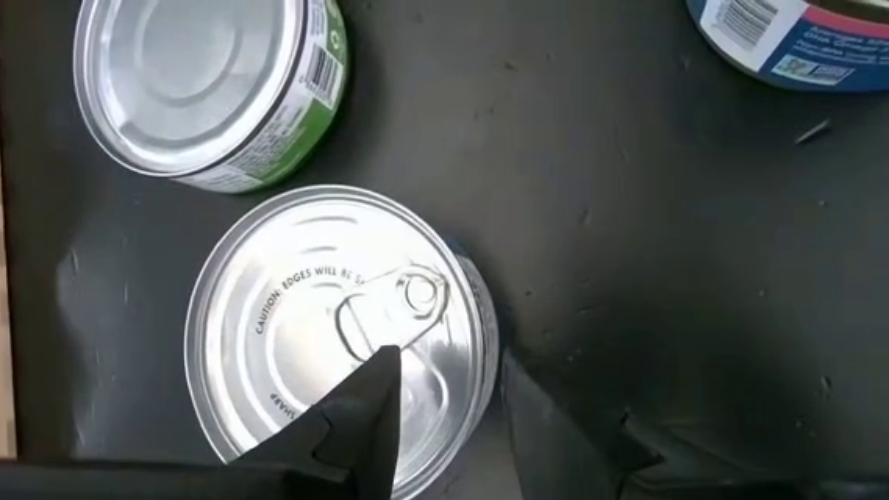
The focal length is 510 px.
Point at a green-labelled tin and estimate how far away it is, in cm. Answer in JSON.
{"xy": [214, 86], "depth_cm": 14.1}
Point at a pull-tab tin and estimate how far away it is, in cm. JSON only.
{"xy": [339, 338], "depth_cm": 14.0}
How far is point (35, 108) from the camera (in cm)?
21.4
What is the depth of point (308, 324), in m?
0.142
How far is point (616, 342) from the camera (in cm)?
13.6
